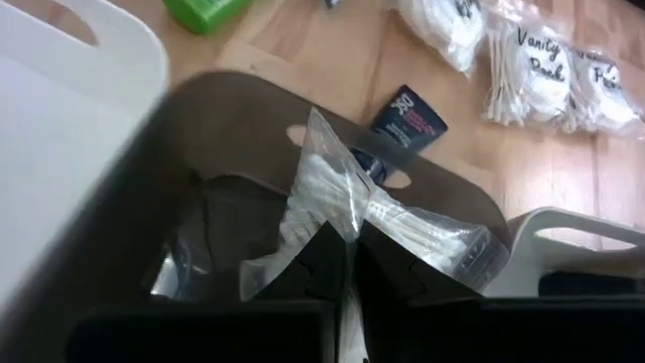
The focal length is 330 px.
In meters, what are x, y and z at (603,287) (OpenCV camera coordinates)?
(0.166, 0.064, 0.191)

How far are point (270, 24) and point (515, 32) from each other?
0.19 metres

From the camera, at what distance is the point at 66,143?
0.16 m

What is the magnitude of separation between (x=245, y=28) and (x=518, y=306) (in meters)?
0.23

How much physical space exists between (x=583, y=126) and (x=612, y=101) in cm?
3.6

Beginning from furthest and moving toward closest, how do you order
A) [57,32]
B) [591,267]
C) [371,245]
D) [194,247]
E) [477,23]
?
[477,23] > [591,267] > [194,247] > [57,32] > [371,245]

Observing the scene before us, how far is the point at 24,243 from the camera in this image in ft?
0.48

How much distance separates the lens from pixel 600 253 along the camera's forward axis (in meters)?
0.18

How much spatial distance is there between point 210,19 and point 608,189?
0.34 m

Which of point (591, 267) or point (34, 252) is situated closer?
point (34, 252)

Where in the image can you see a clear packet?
(333, 206)

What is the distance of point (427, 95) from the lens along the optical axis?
248 mm

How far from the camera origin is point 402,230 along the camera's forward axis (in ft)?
0.36

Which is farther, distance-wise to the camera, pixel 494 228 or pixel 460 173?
pixel 460 173

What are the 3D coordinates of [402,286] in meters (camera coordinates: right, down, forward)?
(0.016, 0.021, 0.063)

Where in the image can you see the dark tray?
(190, 151)

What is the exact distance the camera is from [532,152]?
26.3cm

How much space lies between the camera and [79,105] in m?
0.17

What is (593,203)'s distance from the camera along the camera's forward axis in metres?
0.27
